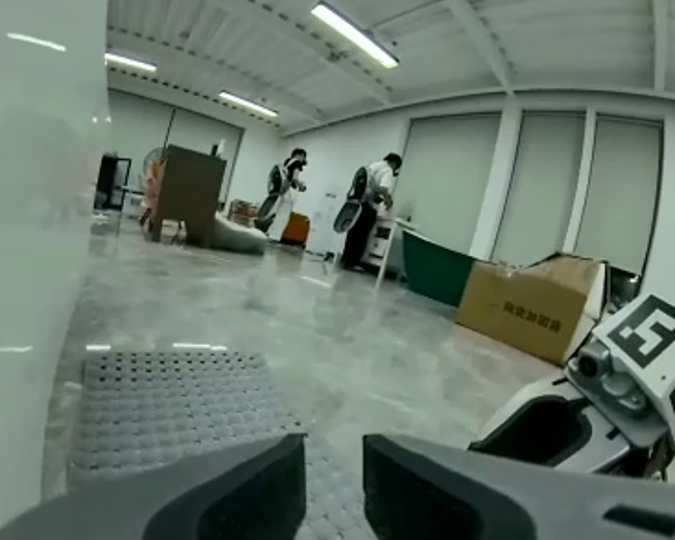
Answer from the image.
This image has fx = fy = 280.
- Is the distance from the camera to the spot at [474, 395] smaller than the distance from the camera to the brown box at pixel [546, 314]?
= Yes
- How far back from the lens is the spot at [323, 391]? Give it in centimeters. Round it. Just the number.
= 56
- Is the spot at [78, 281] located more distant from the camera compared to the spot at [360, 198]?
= No
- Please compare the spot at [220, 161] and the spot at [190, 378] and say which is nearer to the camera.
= spot at [190, 378]
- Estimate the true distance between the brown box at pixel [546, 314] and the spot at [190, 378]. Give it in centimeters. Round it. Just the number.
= 176
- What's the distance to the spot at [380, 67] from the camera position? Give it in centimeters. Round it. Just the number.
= 360
